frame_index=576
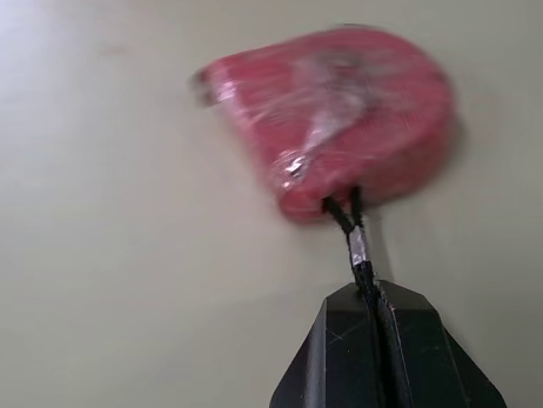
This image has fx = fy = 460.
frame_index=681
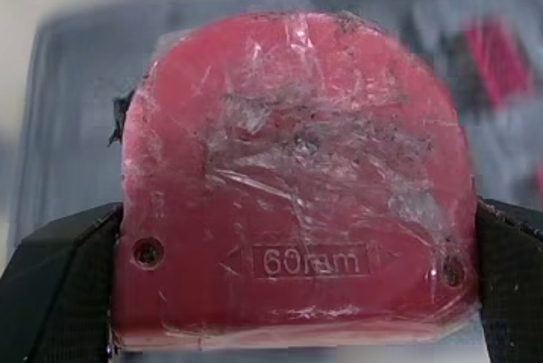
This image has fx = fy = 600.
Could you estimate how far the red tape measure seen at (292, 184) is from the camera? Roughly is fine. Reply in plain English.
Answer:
Roughly 9 cm.
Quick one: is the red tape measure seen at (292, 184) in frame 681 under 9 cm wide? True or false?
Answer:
true
